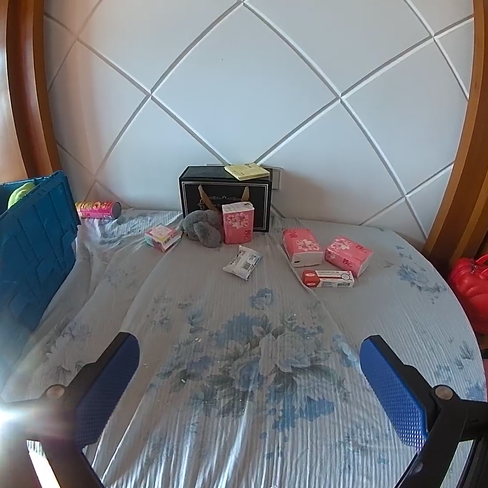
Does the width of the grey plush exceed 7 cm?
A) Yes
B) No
A

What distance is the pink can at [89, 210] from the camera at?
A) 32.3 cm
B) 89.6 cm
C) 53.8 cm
B

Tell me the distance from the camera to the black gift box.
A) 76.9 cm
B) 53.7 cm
A

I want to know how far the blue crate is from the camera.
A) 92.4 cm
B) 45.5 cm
B

